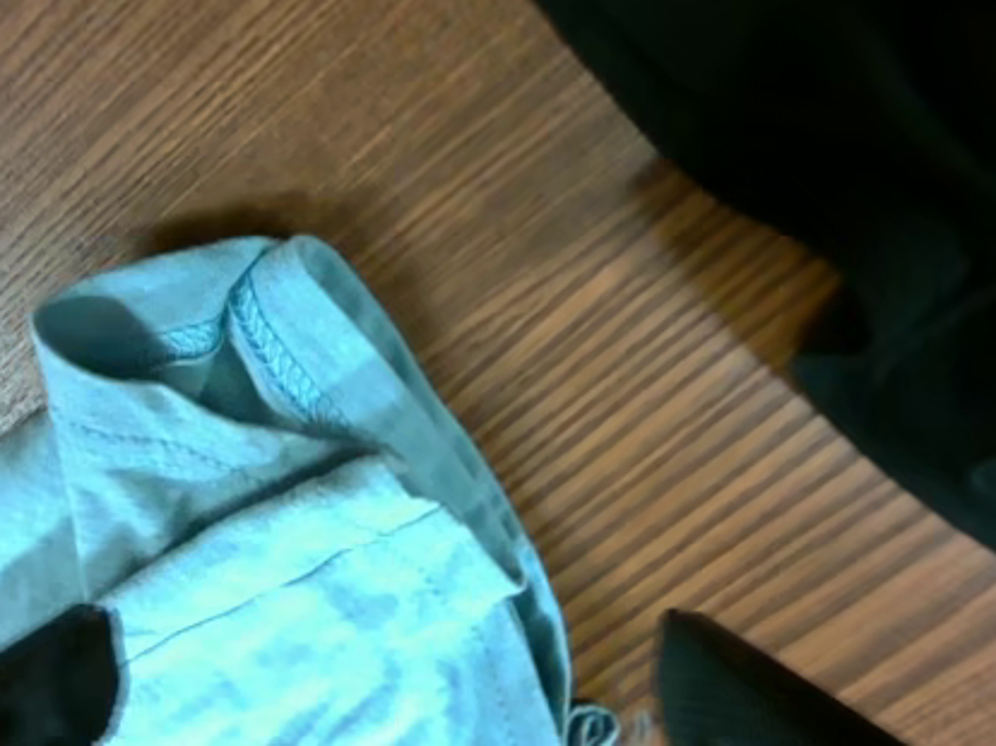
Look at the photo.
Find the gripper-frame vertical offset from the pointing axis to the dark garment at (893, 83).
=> 0.058 m up
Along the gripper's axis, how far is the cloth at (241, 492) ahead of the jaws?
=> 0.064 m
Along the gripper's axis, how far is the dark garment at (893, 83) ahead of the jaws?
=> 0.075 m
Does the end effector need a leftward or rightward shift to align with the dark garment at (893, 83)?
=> right
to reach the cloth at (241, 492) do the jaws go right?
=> no
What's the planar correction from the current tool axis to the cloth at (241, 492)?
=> 0.031 m left; 0.022 m down
